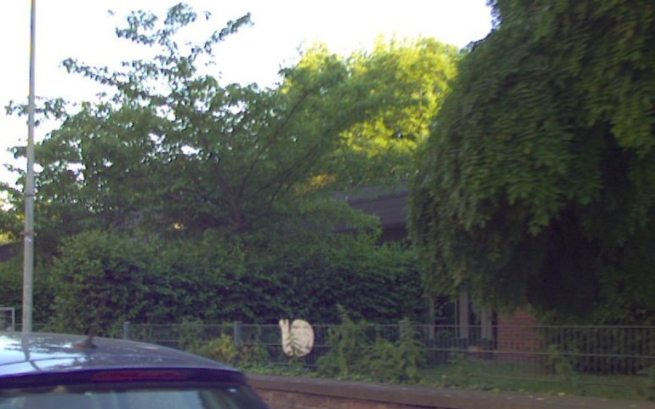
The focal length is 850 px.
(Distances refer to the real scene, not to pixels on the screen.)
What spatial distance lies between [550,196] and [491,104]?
2.32ft

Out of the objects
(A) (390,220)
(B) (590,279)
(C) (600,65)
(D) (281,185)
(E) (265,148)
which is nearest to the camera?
(C) (600,65)

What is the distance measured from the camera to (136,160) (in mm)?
14116

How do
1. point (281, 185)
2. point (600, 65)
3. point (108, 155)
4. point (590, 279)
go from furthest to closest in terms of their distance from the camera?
point (281, 185) → point (108, 155) → point (590, 279) → point (600, 65)

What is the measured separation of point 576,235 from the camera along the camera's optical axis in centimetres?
1047

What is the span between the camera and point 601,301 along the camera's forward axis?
10900 millimetres

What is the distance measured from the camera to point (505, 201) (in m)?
6.48

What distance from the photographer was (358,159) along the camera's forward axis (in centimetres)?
1426

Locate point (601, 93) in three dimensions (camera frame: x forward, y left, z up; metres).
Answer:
(5.93, -1.66, 0.65)

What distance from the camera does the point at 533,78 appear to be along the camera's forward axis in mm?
5999

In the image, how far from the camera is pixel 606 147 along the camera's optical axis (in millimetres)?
6224

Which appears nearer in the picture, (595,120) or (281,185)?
(595,120)

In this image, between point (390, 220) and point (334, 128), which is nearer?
point (334, 128)

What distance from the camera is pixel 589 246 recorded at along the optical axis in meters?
10.4

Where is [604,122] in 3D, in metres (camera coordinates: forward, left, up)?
(6.18, -1.74, 0.49)

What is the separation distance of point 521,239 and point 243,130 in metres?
7.03

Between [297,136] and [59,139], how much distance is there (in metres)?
4.68

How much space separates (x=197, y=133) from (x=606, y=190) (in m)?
8.96

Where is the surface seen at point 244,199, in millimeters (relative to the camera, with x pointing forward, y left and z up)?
(14568, 1437, 90)

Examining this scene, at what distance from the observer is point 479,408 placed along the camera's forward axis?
640 centimetres

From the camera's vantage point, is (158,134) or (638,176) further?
(158,134)

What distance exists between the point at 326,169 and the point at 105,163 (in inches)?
143

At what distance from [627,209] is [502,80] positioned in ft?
6.32
